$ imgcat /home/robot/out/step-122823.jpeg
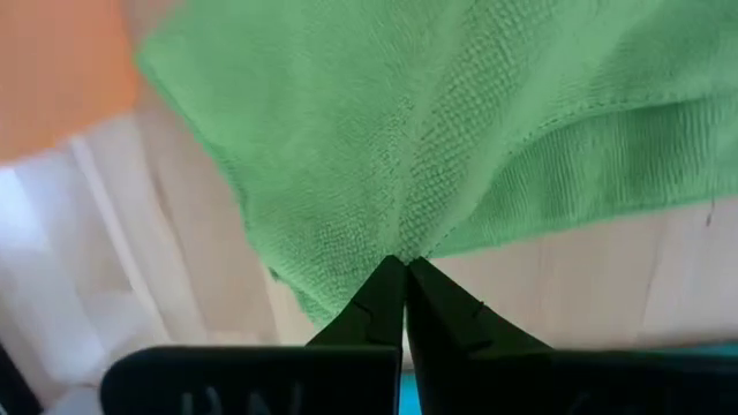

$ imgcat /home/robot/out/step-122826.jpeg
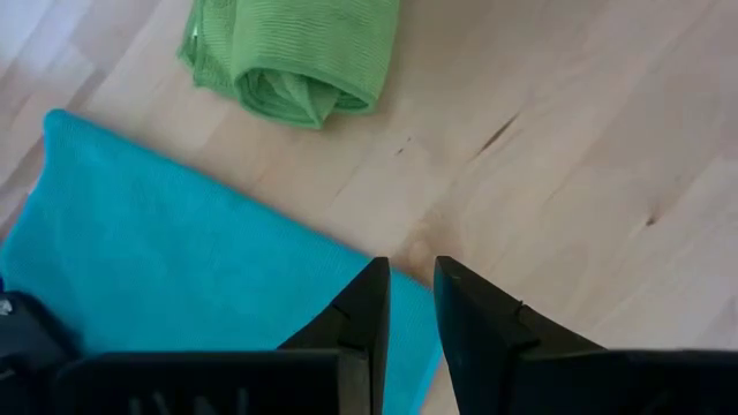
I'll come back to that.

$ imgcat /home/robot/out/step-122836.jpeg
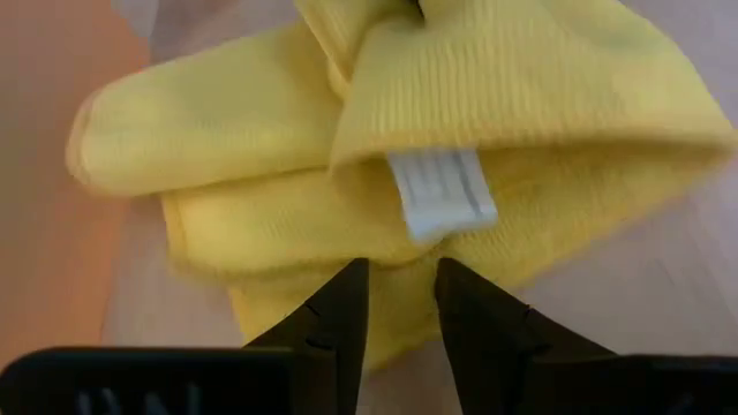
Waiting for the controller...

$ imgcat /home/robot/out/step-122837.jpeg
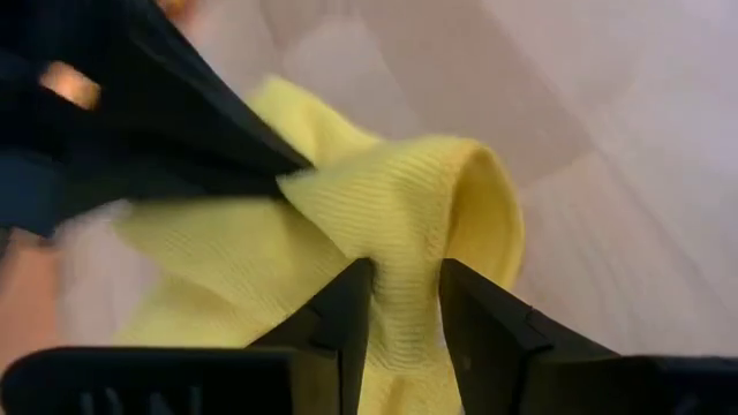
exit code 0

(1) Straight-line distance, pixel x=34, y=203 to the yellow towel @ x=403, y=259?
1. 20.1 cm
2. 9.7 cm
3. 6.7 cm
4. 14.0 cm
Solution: 2. 9.7 cm
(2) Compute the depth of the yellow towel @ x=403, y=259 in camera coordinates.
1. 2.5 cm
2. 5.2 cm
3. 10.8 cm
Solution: 3. 10.8 cm
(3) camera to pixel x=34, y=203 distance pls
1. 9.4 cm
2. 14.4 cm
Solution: 1. 9.4 cm
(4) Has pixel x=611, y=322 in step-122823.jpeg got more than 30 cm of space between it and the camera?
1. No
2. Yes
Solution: 1. No
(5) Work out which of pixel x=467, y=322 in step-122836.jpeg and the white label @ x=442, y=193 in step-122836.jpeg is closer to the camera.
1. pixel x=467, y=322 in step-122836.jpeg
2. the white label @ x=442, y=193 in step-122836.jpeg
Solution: 1. pixel x=467, y=322 in step-122836.jpeg
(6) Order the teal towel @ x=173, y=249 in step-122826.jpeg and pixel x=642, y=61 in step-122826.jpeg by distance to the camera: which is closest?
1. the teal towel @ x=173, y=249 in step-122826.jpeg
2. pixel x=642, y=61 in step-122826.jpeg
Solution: 2. pixel x=642, y=61 in step-122826.jpeg
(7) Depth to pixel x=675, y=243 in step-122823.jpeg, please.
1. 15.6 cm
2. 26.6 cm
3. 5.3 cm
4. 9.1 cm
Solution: 1. 15.6 cm
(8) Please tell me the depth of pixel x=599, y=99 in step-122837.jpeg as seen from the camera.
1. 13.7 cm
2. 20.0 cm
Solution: 1. 13.7 cm
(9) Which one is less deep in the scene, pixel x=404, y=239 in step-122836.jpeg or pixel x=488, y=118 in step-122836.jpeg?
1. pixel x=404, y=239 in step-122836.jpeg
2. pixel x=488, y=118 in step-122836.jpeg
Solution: 2. pixel x=488, y=118 in step-122836.jpeg
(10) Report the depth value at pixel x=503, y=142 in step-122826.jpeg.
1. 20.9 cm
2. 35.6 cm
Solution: 1. 20.9 cm
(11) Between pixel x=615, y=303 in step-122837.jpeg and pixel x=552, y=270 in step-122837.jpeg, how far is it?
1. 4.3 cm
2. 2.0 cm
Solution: 2. 2.0 cm
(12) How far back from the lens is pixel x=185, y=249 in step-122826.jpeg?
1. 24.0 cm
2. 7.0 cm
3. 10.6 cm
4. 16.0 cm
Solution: 1. 24.0 cm
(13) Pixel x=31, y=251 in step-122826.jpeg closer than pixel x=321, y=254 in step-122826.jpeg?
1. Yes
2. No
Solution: 2. No
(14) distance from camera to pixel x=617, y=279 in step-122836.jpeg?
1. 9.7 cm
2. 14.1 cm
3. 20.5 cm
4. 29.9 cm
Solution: 1. 9.7 cm
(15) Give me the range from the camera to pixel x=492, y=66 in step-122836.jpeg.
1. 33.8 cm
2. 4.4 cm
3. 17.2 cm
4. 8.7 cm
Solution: 4. 8.7 cm
